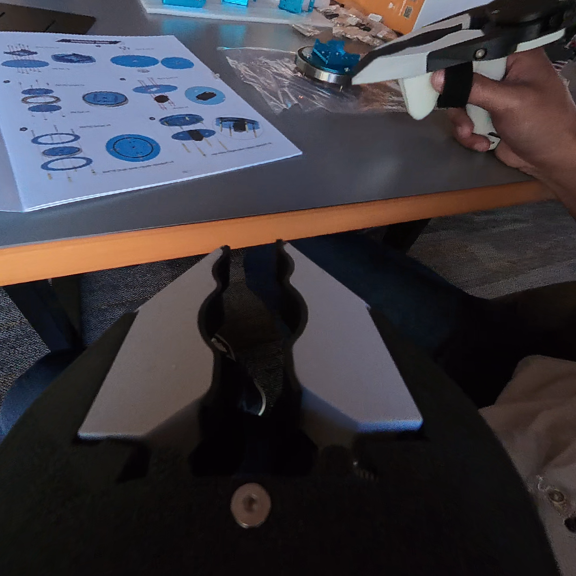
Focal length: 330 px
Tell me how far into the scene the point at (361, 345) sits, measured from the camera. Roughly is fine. approx. 9 cm
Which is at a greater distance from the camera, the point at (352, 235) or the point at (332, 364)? the point at (352, 235)
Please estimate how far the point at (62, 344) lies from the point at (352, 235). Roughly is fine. approx. 70 cm
